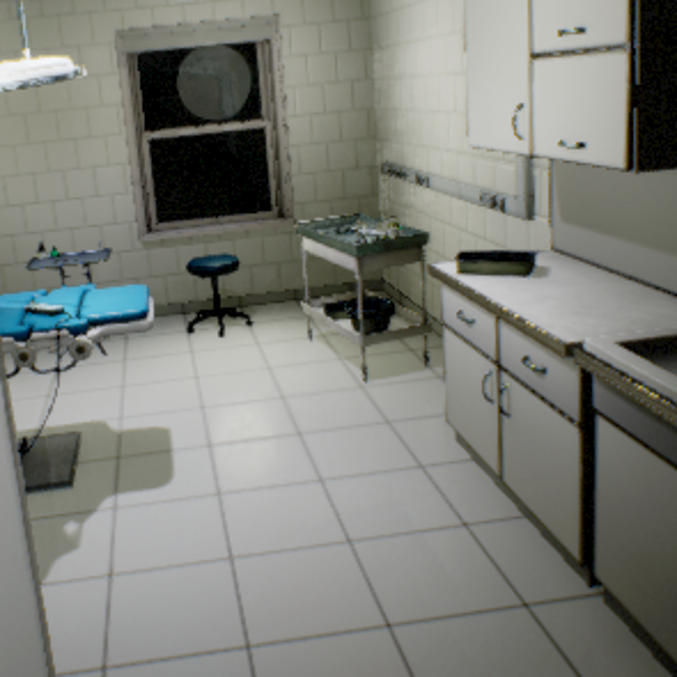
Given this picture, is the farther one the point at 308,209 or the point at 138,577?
the point at 308,209

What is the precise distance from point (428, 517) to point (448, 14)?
9.87 feet

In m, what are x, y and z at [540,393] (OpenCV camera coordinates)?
(0.73, 0.18, 3.02)

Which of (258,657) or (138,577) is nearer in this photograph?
(258,657)

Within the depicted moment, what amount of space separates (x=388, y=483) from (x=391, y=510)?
0.23 m

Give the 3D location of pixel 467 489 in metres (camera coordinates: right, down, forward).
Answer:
(0.54, 0.66, 3.65)

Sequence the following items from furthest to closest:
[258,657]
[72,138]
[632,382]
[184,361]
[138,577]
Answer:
1. [72,138]
2. [184,361]
3. [138,577]
4. [258,657]
5. [632,382]

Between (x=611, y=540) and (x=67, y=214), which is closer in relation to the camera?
(x=611, y=540)

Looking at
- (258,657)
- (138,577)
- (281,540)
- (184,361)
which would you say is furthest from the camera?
(184,361)

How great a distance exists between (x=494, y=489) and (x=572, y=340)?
117cm

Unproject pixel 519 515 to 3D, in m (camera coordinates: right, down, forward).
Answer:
(0.73, 0.72, 3.46)

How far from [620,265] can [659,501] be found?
1254 millimetres

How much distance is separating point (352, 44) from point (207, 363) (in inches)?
116

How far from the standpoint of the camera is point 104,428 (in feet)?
14.1

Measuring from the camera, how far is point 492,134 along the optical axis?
3.36m

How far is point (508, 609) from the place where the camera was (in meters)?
2.92

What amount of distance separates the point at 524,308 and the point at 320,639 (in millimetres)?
1432

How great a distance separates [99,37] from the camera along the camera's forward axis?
5424 mm

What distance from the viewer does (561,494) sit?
301cm

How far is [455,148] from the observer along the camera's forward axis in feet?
15.7

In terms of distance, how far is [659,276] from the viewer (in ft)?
10.4

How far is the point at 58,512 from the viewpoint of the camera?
3.47m

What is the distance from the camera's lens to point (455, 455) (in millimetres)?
3945
